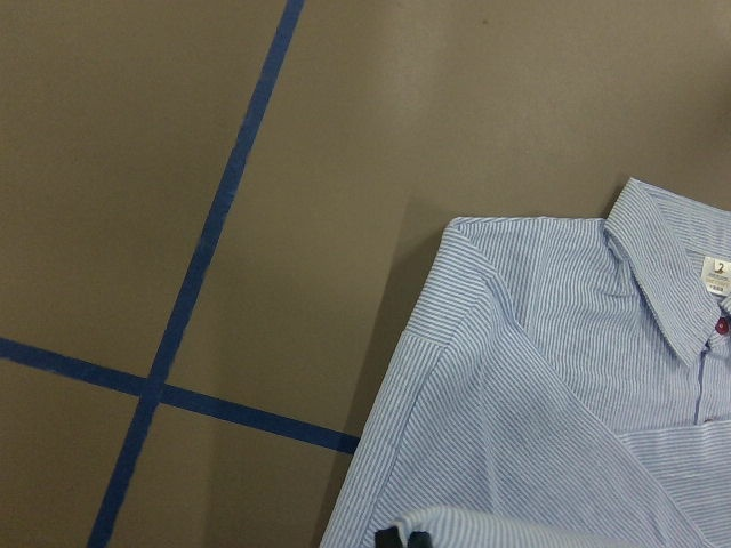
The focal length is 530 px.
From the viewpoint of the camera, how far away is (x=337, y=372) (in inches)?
11.93

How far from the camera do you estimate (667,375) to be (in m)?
0.35

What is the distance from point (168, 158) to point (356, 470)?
200 mm

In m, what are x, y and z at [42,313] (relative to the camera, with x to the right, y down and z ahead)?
(-0.166, 0.019, 0.272)

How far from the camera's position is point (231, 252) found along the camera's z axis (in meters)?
0.30

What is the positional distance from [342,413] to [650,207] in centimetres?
24.8

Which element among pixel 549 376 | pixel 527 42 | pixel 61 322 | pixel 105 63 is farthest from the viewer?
pixel 527 42

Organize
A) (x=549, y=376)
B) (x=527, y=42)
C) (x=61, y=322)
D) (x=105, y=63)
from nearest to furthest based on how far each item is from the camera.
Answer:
(x=61, y=322)
(x=105, y=63)
(x=549, y=376)
(x=527, y=42)

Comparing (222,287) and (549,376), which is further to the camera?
(549,376)

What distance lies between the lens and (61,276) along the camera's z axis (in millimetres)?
276

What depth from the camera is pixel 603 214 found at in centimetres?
35.9

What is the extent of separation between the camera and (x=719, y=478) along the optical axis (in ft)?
1.13

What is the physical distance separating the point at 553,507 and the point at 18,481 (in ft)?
0.95

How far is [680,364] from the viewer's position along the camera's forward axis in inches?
13.86

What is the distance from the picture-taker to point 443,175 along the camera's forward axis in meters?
0.33

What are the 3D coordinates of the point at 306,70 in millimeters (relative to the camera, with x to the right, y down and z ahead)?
(-36, -126, 322)

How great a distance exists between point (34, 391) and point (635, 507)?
0.35 metres

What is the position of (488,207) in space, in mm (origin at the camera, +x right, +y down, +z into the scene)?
(78, -45, 338)

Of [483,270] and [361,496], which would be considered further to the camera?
[483,270]

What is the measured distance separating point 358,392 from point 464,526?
116mm

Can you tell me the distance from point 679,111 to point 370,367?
0.956ft

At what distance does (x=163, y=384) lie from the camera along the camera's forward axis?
0.923 feet
